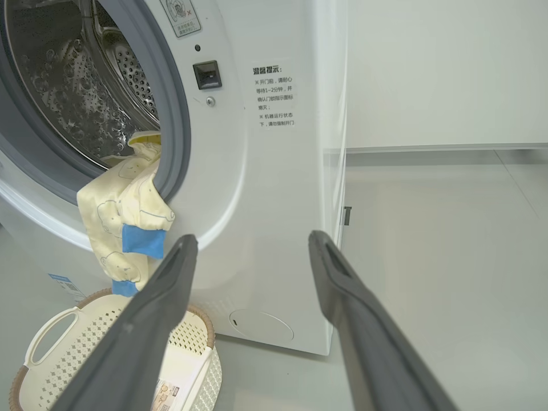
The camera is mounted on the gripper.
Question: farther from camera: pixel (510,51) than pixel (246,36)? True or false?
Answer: true

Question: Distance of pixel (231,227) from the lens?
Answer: approximately 0.327 metres

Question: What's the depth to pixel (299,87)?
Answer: approximately 0.221 metres

